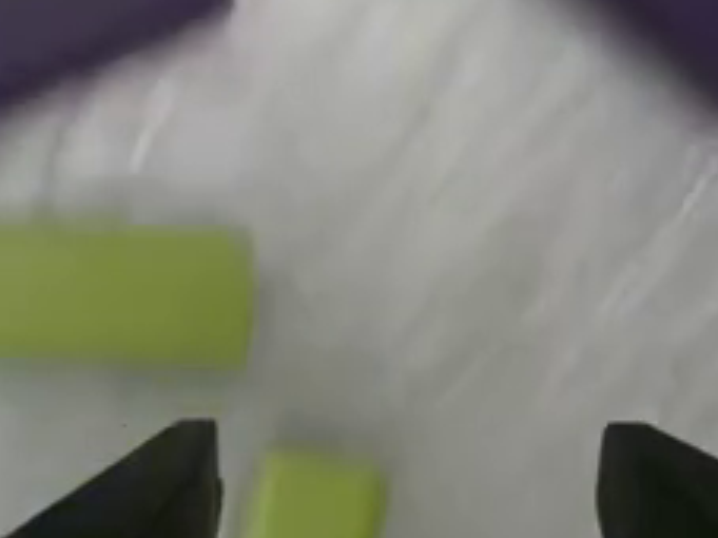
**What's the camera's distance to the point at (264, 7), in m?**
Approx. 0.199 m

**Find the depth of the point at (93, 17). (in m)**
Approx. 0.178 m

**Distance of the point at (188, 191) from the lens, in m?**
Approx. 0.196 m

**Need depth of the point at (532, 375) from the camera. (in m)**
Approx. 0.213 m

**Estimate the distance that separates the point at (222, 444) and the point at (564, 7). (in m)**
Approx. 0.112 m

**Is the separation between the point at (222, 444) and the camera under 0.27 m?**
Yes

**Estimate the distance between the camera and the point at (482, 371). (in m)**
Approx. 0.211 m

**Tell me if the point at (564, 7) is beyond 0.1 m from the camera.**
Yes

